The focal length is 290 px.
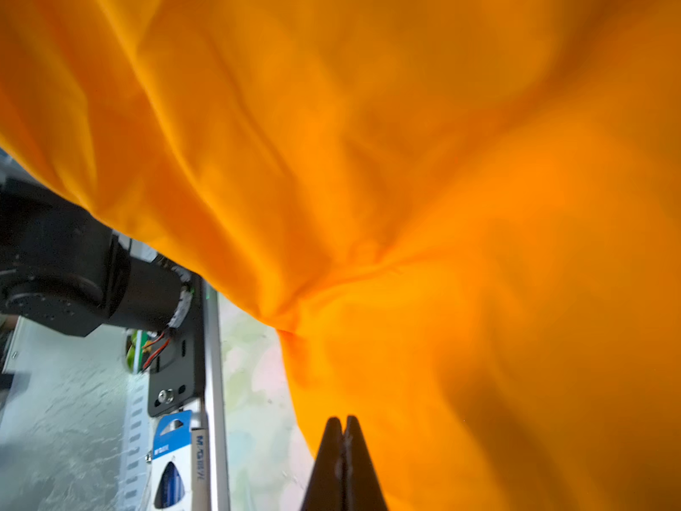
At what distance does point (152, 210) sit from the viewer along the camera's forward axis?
13.6cm

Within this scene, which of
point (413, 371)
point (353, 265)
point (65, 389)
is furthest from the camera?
point (65, 389)

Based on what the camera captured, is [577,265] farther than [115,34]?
Yes

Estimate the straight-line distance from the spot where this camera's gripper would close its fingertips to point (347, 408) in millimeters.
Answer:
87

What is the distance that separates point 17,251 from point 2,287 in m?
0.035

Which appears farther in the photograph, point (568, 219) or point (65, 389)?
point (65, 389)

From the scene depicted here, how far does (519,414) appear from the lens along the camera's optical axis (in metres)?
0.128

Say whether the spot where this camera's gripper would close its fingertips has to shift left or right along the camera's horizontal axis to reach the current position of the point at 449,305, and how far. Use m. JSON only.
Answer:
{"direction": "right", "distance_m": 0.058}

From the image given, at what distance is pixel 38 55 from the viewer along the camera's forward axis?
10.0cm

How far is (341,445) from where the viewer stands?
0.254ft

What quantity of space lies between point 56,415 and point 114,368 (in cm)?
13.6

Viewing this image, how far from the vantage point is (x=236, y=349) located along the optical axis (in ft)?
0.814

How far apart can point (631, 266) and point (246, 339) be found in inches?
9.65

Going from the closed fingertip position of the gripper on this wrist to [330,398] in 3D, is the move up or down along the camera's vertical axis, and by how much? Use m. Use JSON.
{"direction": "down", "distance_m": 0.033}

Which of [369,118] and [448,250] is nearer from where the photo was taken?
[369,118]

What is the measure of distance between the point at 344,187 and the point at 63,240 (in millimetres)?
182

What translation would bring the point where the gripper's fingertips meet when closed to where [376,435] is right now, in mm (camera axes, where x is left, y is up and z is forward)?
(-22, -41, 66)

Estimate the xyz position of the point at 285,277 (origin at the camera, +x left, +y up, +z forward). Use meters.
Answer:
(0.032, -0.012, 0.170)

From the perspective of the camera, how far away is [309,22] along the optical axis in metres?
0.104

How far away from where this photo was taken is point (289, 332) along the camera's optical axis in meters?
0.212

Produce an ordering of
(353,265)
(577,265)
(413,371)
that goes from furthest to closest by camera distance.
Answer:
(353,265), (413,371), (577,265)

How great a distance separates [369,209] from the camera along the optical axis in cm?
15.2

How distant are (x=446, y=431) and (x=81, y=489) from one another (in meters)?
0.389

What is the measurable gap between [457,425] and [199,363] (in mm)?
216

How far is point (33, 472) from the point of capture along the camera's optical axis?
1.171ft

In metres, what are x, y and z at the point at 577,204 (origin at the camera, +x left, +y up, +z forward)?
(-0.104, 0.021, 0.128)

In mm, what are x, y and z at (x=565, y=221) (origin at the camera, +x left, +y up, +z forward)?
(-100, 14, 130)
